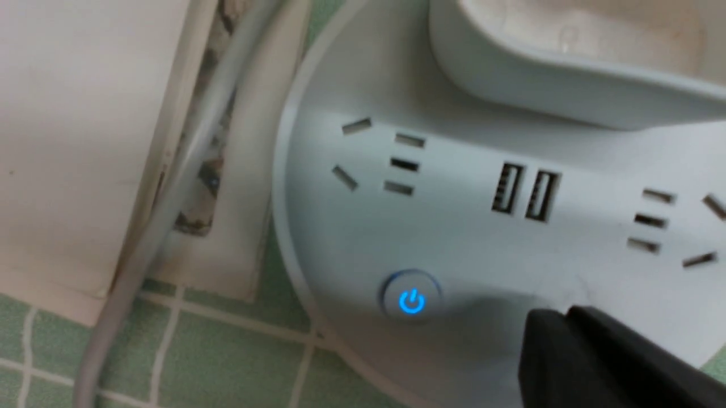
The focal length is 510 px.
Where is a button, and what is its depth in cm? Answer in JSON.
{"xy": [412, 292], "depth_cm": 13.4}
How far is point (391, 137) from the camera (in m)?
0.131
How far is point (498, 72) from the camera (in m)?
0.091
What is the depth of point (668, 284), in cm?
13.1
